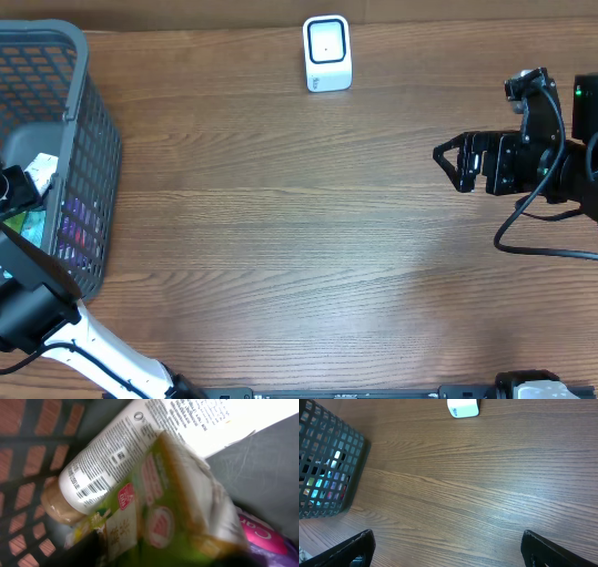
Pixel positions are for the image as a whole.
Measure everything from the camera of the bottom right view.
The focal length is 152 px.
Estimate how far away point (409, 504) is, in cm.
49.6
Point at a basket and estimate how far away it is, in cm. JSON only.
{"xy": [327, 469], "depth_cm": 50.8}
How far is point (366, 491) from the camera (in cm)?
60.2
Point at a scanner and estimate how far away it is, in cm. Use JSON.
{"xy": [463, 407], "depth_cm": 44.0}
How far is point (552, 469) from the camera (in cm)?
34.7
